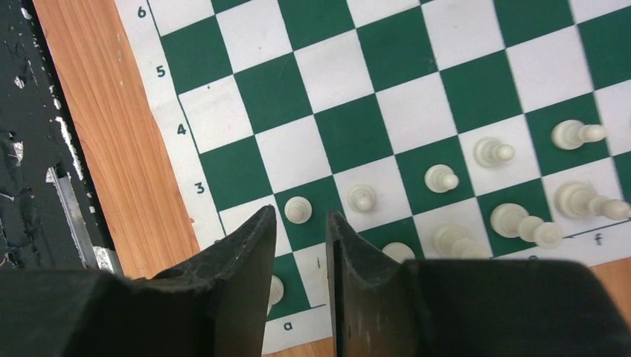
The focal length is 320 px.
**Is the small white pawn seen at (572, 133) found on the right side of the jaws from the camera's view?**
Yes

**Tell me how far into the scene the small white pawn seen at (572, 133) sits, measured from the camera. Answer in a sentence.**
The range from the camera to the small white pawn seen at (572, 133) is 6.7 inches.

**Distance the end effector must still advance to draw level with the board seen at (316, 97)? Answer in a sentence.**
Along the tool axis, the board seen at (316, 97) sits beyond the tool tip by 2.8 inches.

